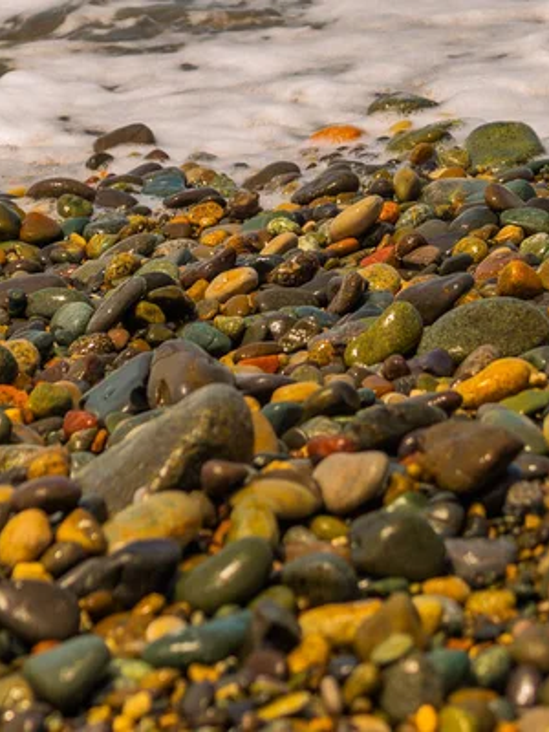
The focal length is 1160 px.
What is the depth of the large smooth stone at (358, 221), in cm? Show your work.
Edges: (327, 238), (384, 200)
Physical size ≈ 36.6 cm
Size in the image = √((384 − 327)² + (238 − 200)²) = 69 px
Distance = focal length × physical size ÷ size in the image = 1160 × 36.6 ÷ 69 = 615.3 cm
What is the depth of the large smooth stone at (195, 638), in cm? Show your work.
Edges: (142, 658), (251, 622)
Physical size ≈ 27.2 cm
Size in the image = √((251 − 142)² + (658 − 622)²) = 115 px
Distance = focal length × physical size ÷ size in the image = 1160 × 27.2 ÷ 115 = 274.4 cm
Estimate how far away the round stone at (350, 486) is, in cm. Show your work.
Edges: (312, 476), (387, 476)
Physical size ≈ 21.5 cm
Size in the image = 387 − 312 = 75 px
Distance = focal length × physical size ÷ size in the image = 1160 × 21.5 ÷ 75 = 332.5 cm
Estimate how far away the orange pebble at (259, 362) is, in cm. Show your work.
Edges: (237, 364), (281, 361)
Physical size ≈ 18.8 cm
Size in the image = √((281 − 237)² + (364 − 361)²) = 44 px
Distance = focal length × physical size ÷ size in the image = 1160 × 18.8 ÷ 44 = 495.6 cm
